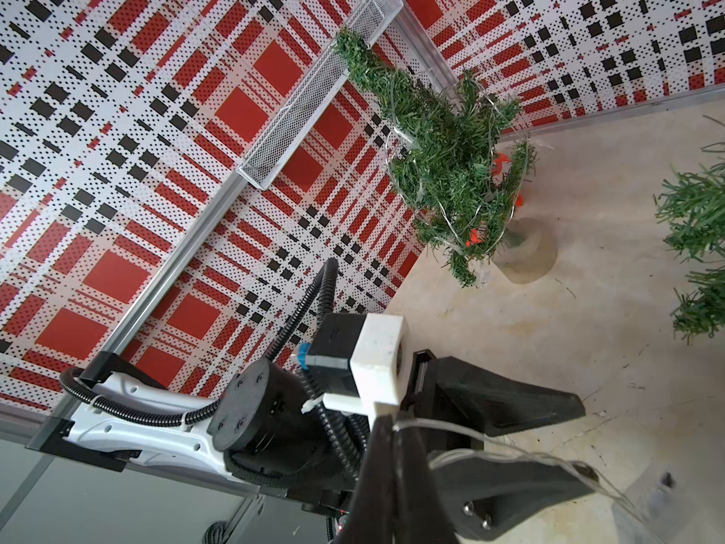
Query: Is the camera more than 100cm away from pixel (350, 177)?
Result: no
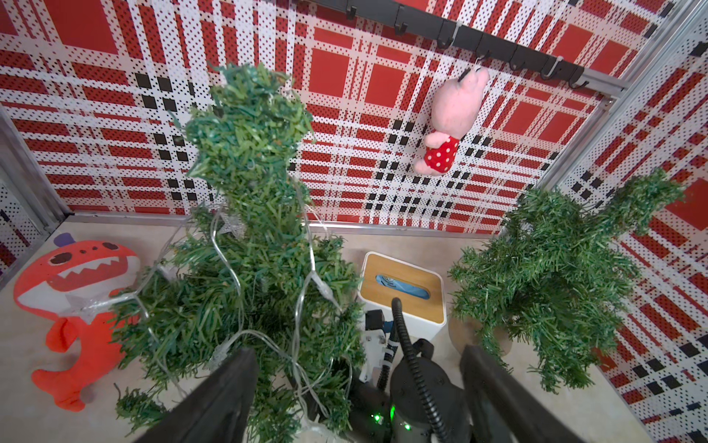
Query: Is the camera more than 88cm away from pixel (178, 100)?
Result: no
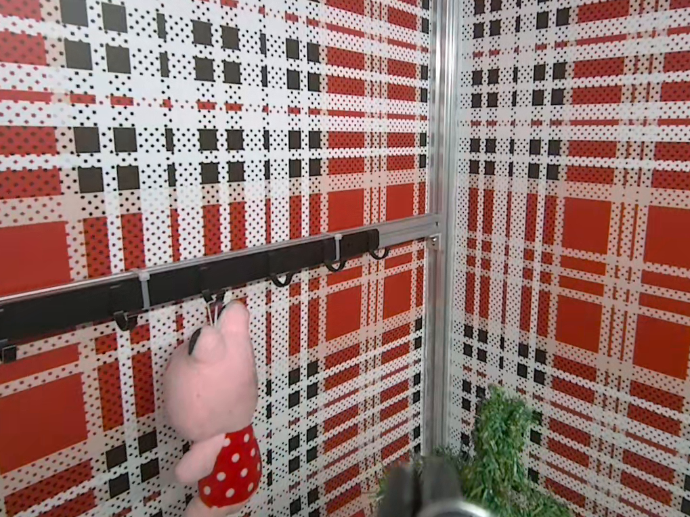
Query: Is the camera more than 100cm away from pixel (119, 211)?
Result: no
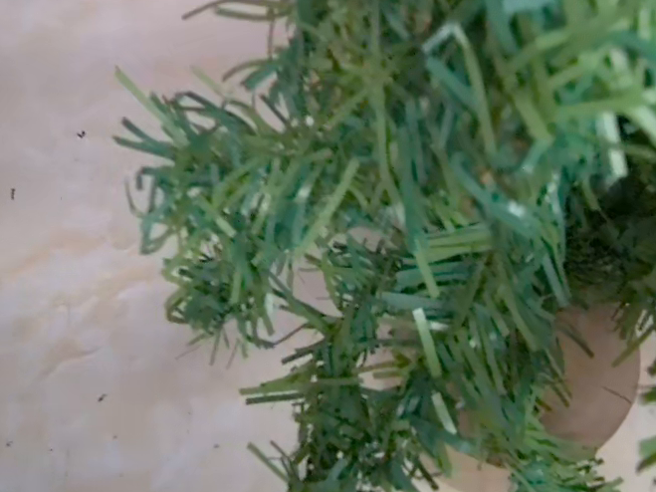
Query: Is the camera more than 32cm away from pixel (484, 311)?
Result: no
